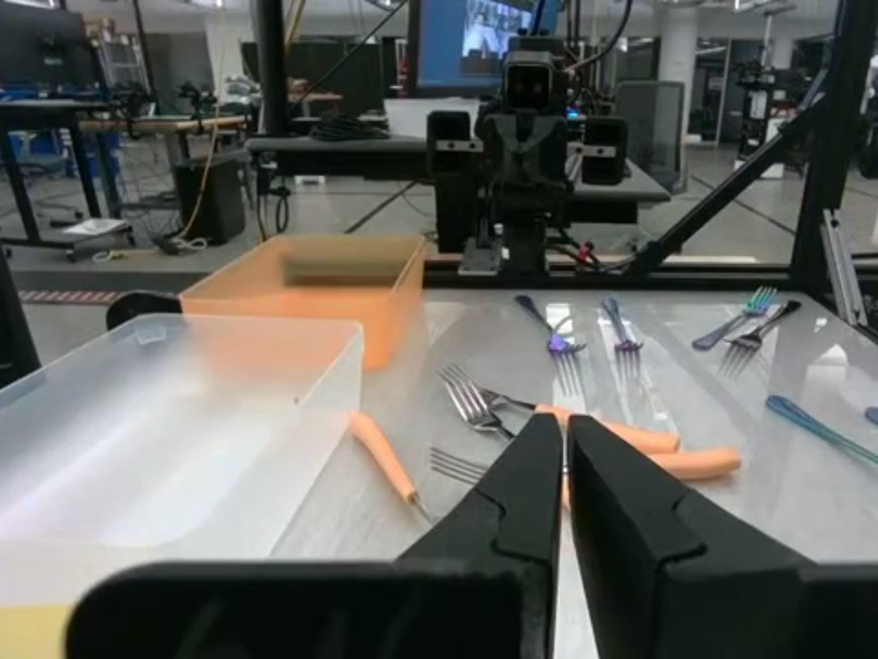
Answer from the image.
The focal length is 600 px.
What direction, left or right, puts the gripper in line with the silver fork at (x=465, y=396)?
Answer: Left
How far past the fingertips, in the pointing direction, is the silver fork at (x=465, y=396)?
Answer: About 36 cm
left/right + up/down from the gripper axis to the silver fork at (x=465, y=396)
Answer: 5 cm left; 17 cm down
